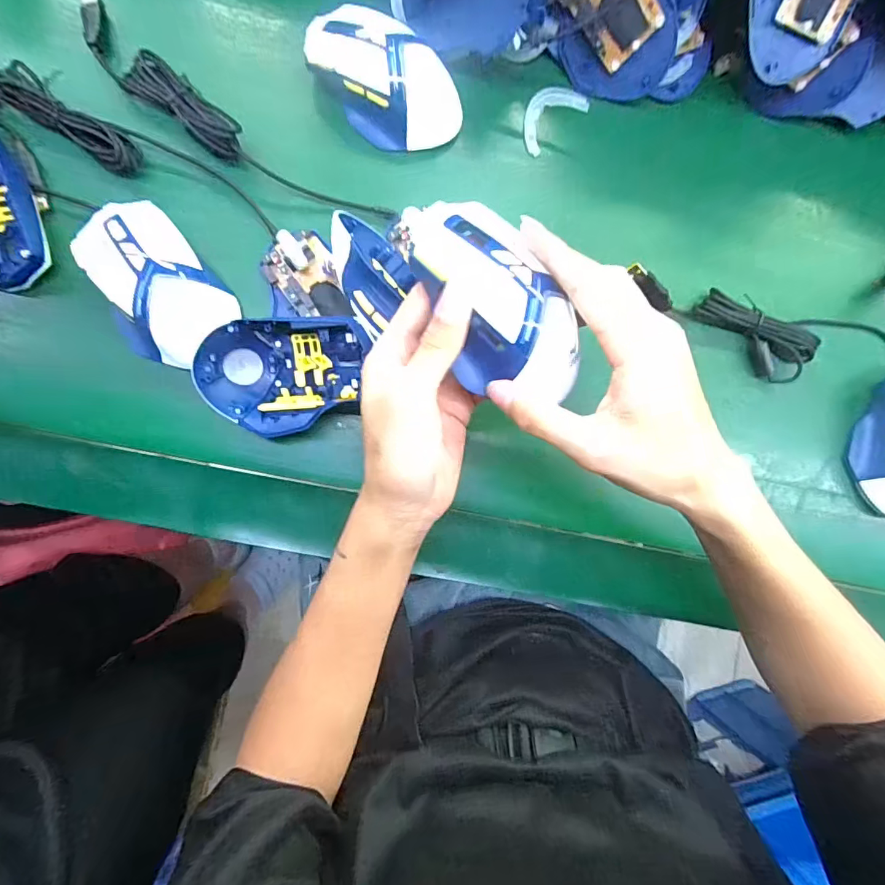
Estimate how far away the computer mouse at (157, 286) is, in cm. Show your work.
Opposite edges: (94, 213), (202, 343)
Real span ≈ 11.3 cm
Span in pixels = sqrt((202 - 94)^2 + (343 - 213)^2) = 169 px
Focal length ≈ 470 px
Distance = focal length * real span / span in pixels = 470 * 11.3 / 169 = 31.4 cm
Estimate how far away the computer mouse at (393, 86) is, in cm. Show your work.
Opposite edges: (335, 9), (436, 148)
Real span ≈ 12.5 cm
Span in pixels = sqrt((436 - 335)^2 + (148 - 9)^2) = 172 px
Distance = focal length * real span / span in pixels = 470 * 12.5 / 172 = 34.2 cm
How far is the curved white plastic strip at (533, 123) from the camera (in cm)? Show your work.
Opposite edges: (525, 150), (585, 96)
Real span ≈ 6.4 cm
Span in pixels = sqrt((585 - 525)^2 + (150 - 96)^2) = 81 px
Distance = focal length * real span / span in pixels = 470 * 6.4 / 81 = 37.1 cm
